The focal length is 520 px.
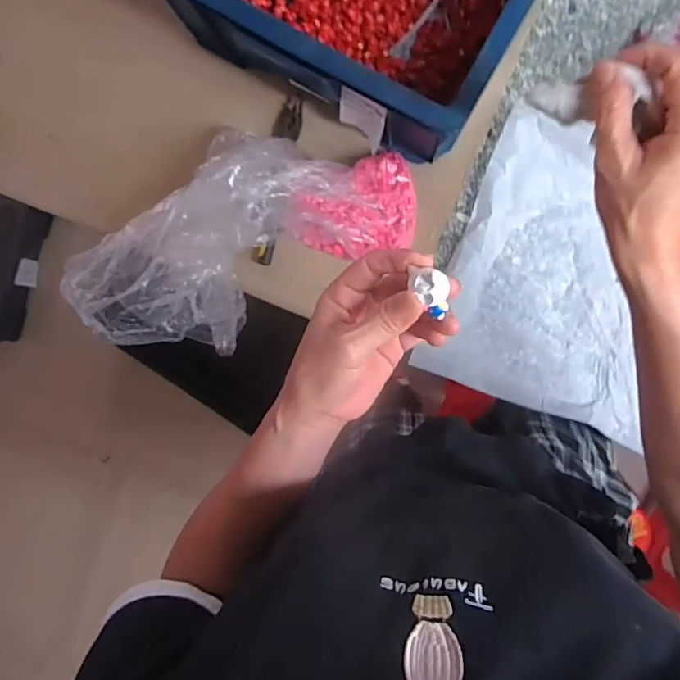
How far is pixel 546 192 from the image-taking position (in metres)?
0.595

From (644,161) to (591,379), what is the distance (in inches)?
14.20

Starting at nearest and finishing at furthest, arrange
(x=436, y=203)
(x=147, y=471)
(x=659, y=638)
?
(x=659, y=638)
(x=436, y=203)
(x=147, y=471)

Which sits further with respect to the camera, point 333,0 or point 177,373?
point 177,373

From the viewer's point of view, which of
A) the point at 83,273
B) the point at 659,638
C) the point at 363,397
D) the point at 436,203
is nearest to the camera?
the point at 659,638

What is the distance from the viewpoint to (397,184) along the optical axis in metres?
0.582

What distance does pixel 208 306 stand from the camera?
1.811 ft

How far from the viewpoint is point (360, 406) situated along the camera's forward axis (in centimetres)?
34.9

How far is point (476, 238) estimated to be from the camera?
0.604 metres

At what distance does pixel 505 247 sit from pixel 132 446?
1209mm

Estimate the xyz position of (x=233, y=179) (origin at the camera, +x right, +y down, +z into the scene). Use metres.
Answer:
(-0.100, -0.150, 0.486)

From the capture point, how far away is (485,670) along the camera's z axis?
0.222 meters

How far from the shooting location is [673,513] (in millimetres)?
365

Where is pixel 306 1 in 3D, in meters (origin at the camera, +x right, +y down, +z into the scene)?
(-0.037, -0.382, 0.588)

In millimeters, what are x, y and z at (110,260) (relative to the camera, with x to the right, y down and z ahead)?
(-239, -82, 543)

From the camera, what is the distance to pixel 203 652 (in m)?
0.262

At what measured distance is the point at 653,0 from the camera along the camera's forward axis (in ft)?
1.854

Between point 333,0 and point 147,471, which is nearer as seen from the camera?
point 333,0

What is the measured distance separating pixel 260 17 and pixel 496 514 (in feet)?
1.450

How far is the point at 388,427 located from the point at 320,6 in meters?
0.478

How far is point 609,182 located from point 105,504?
149.8 centimetres

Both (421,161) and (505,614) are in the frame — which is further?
(421,161)
